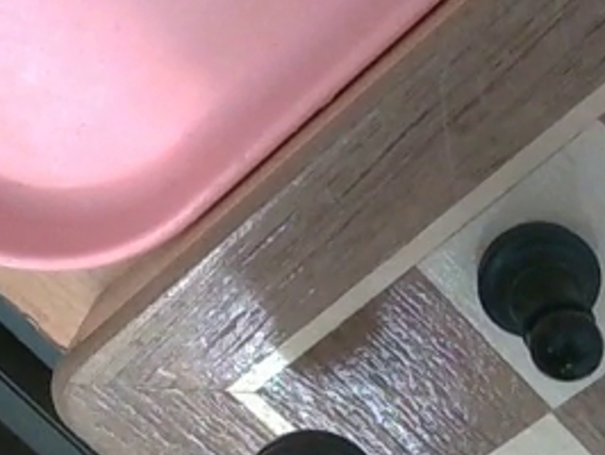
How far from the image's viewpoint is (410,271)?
121 mm

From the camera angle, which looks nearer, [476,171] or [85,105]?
[476,171]

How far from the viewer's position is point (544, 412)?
12.8cm

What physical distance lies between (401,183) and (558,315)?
27 mm

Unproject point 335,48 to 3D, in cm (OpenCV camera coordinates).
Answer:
(0.5, -2.5, 12.5)

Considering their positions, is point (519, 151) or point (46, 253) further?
point (46, 253)

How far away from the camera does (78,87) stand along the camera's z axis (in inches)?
5.34

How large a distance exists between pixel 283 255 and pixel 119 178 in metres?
0.034

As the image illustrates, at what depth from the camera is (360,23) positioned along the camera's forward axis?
124 millimetres

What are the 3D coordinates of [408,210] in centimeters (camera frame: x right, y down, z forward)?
(1.4, -0.2, 11.7)

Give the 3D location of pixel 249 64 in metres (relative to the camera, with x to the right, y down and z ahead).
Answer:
(-0.008, -0.024, 0.133)

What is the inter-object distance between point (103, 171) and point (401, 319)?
0.172ft

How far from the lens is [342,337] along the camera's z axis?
12.5cm

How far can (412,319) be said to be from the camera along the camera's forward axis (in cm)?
12.3

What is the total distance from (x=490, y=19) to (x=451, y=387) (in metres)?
0.051

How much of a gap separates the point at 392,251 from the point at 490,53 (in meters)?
0.029

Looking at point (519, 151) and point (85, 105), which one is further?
point (85, 105)

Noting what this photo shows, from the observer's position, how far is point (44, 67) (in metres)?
0.135

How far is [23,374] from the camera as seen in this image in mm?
183

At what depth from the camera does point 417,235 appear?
119mm
